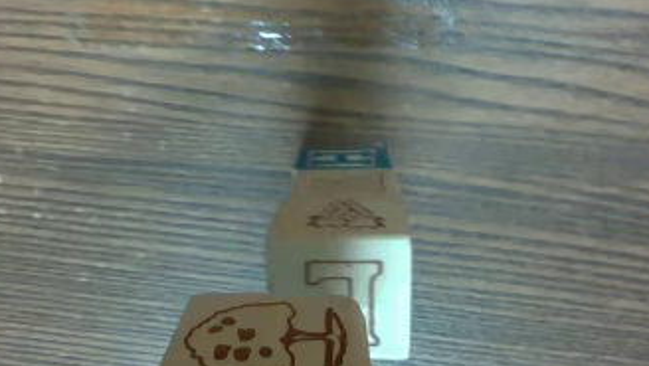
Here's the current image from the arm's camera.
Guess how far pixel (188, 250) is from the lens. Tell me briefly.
From the viewpoint of this photo, pixel (188, 250) is 0.23 metres away.
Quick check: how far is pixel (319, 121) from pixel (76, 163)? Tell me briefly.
A string stretched from pixel (319, 121) to pixel (76, 163) would measure 0.09 metres.
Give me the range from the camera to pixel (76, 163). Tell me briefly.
Looking through the camera, pixel (76, 163) is about 0.23 metres away.
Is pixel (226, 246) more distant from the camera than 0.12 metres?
Yes.
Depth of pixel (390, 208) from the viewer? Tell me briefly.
From the lens, pixel (390, 208) is about 0.15 metres away.
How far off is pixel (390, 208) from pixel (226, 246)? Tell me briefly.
In the real scene, pixel (226, 246) and pixel (390, 208) are separated by 0.10 metres, point to point.
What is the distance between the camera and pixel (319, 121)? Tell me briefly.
In camera coordinates, pixel (319, 121) has a depth of 0.22 metres.
